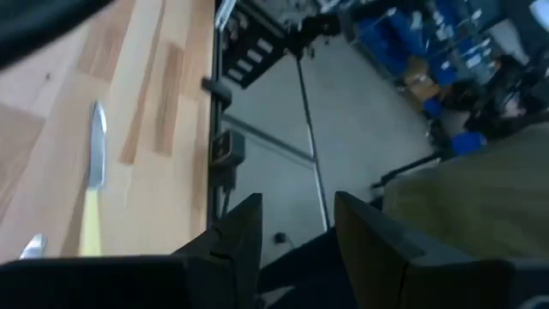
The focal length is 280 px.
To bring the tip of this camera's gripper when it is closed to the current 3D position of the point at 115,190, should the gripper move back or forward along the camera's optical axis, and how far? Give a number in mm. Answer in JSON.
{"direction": "forward", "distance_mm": 183}

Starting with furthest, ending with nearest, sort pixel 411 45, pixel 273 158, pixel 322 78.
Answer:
pixel 411 45 → pixel 322 78 → pixel 273 158

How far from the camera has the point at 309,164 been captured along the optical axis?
2.306 meters

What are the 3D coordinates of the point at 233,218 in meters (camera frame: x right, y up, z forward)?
(-0.012, -0.018, 0.080)

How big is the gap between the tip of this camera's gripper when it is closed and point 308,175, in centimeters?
213.2

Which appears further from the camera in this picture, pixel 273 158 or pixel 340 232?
pixel 273 158

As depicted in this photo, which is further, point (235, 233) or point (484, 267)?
point (235, 233)

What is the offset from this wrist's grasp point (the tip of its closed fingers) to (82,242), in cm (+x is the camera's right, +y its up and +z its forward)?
(-18.8, -5.9, 14.4)

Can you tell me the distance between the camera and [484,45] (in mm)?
4591

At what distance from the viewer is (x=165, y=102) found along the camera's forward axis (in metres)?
0.392

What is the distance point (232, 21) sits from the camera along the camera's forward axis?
680 millimetres

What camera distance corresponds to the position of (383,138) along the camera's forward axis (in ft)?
12.727

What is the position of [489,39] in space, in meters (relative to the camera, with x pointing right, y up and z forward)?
(3.515, 1.950, 4.532)

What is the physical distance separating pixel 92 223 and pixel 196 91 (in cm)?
25.5

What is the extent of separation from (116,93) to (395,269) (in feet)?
1.227

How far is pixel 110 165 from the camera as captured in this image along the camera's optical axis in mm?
301

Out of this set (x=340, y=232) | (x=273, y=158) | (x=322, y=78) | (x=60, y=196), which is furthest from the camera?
(x=322, y=78)

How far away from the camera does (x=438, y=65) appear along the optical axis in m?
4.861

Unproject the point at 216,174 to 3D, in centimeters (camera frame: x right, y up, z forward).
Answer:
(-8.3, -2.4, 38.5)

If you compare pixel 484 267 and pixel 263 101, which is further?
pixel 263 101

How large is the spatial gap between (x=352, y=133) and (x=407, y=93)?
9.140ft

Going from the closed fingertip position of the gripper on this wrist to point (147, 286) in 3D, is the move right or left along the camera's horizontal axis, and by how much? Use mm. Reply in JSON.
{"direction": "left", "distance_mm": 27}

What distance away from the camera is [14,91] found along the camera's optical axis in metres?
0.266

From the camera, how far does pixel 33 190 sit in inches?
9.62

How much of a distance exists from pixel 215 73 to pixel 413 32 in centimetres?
518.6

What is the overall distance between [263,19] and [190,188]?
20.70 inches

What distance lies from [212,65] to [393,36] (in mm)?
5126
